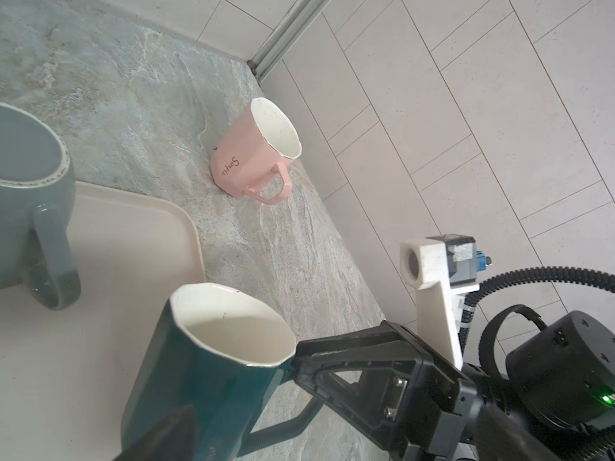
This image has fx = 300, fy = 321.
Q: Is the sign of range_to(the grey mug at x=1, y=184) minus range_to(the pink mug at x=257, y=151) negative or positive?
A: negative
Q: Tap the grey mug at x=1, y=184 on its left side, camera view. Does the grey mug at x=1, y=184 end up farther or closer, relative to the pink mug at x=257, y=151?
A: closer
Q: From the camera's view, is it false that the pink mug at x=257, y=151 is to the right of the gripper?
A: yes
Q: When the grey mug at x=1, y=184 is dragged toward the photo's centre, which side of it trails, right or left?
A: left
